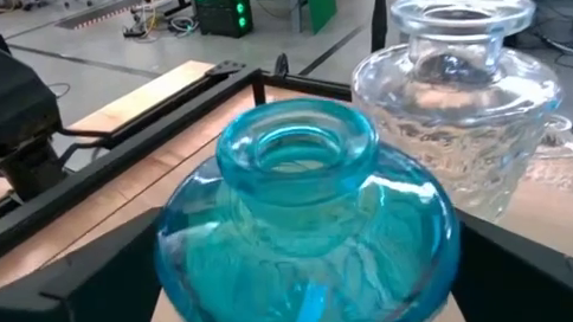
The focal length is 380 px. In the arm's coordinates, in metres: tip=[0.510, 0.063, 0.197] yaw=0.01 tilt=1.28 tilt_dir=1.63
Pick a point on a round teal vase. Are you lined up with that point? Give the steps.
Round teal vase: pixel (306, 233)
Spot straight below the gripper: (311, 224)
Error right in the image ≈ 0.000 m
Error up in the image ≈ -0.023 m
Image right, in the arm's axes = (cos(yaw), sin(yaw)) = (cos(0.01), sin(0.01)) = (1.000, 0.010)
Image up, in the arm's axes = (-sin(yaw), cos(yaw)) = (-0.010, 1.000)
Move = error right · image right + error up · image up = 0.000 · (1.000, 0.010) + (-0.023) · (-0.010, 1.000) = (0.000, -0.023) m
New position = tip + move = (0.510, 0.063) + (0.000, -0.023) = (0.510, 0.040) m
Distance to move = √(0.000² + (-0.023)²) = 0.023 m
Lined up (within 0.02 m)? 0.023 ≥ 0.02, so no
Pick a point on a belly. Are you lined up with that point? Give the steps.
Belly: pixel (175, 262)
Spot straight below the gripper: (311, 224)
Error right in the image ≈ -0.029 m
Error up in the image ≈ -0.024 m
Image right, in the arm's axes = (cos(yaw), sin(yaw)) = (cos(0.01), sin(0.01)) = (1.000, 0.010)
Image up, in the arm's axes = (-sin(yaw), cos(yaw)) = (-0.010, 1.000)
Move = error right · image right + error up · image up = -0.029 · (1.000, 0.010) + (-0.024) · (-0.010, 1.000) = (-0.029, -0.024) m
New position = tip + move = (0.510, 0.063) + (-0.029, -0.024) = (0.481, 0.039) m
Distance to move = √((-0.029)² + (-0.024)²) = 0.038 m
Lined up (within 0.02 m)? 0.038 ≥ 0.02, so no
